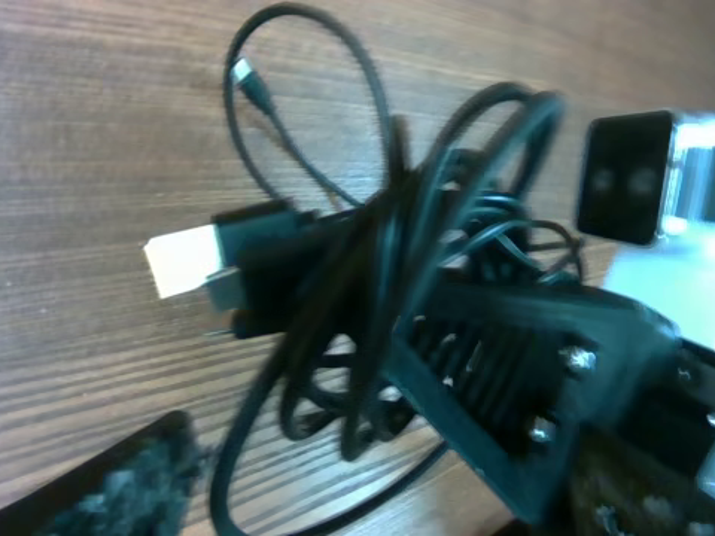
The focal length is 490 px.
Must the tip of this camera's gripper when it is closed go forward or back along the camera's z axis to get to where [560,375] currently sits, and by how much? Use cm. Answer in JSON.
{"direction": "forward", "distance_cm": 2.8}

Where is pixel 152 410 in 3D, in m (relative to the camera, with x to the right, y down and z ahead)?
(-0.092, 0.064, 0.223)

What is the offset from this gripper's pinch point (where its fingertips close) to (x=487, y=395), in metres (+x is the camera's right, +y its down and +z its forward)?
(0.029, 0.000, 0.030)

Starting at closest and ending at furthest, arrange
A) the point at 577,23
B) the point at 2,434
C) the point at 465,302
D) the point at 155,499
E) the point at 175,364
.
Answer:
1. the point at 155,499
2. the point at 465,302
3. the point at 2,434
4. the point at 175,364
5. the point at 577,23

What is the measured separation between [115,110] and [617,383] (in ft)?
0.669

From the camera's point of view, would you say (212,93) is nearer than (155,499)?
No

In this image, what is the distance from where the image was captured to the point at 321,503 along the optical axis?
28.4 centimetres

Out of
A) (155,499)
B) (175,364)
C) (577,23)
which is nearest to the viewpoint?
(155,499)

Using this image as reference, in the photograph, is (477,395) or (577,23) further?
(577,23)

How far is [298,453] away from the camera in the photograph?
270mm

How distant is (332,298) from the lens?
0.368ft

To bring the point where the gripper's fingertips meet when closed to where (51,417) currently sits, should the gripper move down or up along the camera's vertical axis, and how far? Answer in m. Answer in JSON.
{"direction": "down", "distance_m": 0.026}

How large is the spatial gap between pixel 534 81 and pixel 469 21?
0.242ft

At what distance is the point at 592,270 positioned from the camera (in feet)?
1.368

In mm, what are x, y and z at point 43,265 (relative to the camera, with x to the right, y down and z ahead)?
(-120, -1, 193)

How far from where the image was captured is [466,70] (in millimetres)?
301

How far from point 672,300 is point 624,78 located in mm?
344

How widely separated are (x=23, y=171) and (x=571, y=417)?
204 millimetres

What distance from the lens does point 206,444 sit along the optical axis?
0.786 ft

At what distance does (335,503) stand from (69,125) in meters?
0.240

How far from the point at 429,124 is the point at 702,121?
0.574 feet

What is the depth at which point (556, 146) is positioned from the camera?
364 millimetres

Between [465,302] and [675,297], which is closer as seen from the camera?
[465,302]

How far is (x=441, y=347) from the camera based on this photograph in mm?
124

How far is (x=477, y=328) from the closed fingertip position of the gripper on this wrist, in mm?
43

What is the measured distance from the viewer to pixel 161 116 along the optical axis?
209 millimetres

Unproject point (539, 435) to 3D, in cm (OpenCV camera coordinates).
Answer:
(4.8, 4.4, 12.3)
